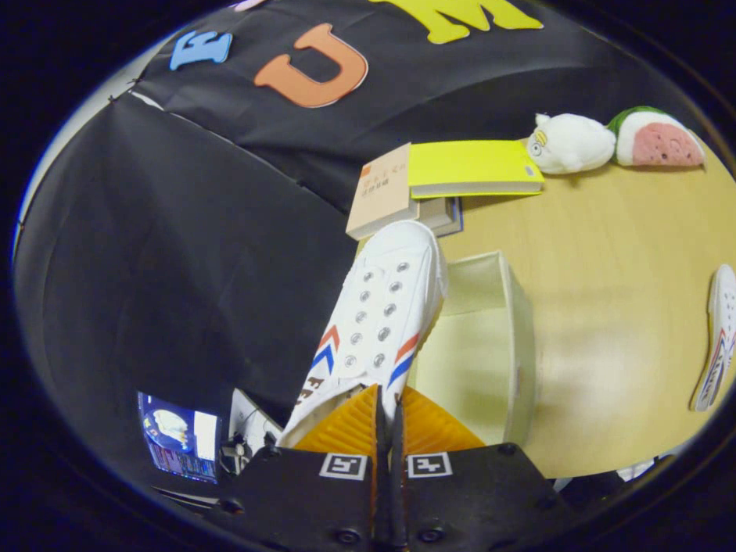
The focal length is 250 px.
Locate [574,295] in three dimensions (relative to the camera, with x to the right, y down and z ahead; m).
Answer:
(0.303, 0.031, 0.279)

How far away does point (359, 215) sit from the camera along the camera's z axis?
53.0cm

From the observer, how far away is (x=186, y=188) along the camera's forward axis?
64.7 cm

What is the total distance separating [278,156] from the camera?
801 millimetres

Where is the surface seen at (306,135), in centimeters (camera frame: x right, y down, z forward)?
(-21.7, -54.1, 70.6)

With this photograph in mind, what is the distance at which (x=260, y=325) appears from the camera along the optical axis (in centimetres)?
82.8

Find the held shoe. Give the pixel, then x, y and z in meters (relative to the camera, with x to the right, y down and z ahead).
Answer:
(382,306), at (0.009, 0.022, 0.153)

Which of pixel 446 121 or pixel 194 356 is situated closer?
pixel 446 121

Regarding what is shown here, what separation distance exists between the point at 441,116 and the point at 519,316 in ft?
2.134

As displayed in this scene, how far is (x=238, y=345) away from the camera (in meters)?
0.772

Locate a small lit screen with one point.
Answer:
(179,435)

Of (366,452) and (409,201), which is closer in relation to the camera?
(366,452)

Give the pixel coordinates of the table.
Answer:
(633, 306)

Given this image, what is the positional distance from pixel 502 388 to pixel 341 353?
10.63 inches

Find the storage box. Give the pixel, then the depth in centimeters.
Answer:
(499, 346), 32.1 centimeters

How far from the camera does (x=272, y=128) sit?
2.236 feet

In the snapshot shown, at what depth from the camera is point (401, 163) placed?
0.531 metres

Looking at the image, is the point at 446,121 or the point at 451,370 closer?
the point at 451,370

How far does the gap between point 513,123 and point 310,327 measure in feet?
3.424

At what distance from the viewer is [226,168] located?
0.731 metres

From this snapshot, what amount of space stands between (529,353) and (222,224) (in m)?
0.912
